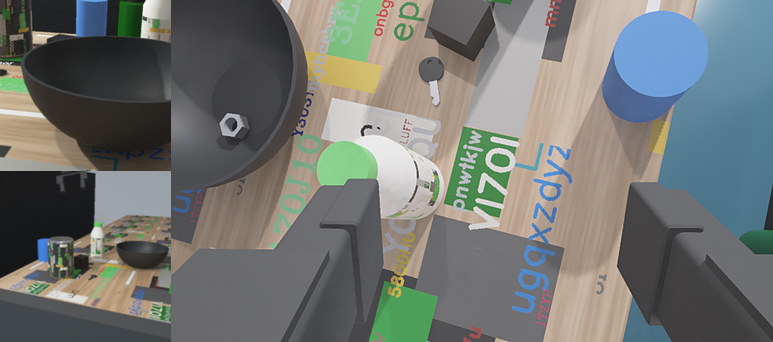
### Distance between the bottle at (393, 171) and the block at (462, 26) please
5.4 in.

### I'd like the distance from the camera to the bottle at (393, 171).
10.6 in.

### What's the z-distance of the nut at (229, 123) from the camera?
15.6 in.

### Estimate the extra distance from the camera to the spot at (459, 215) compared with the cylinder at (653, 66).
3.2 in.

### Camera-to-key at (432, 75) range?
14.8 in.

### Camera-to-bowl at (231, 79) range?
16.1 in.

### For this image, determine the depth of the block at (462, 26).
13.5 in.

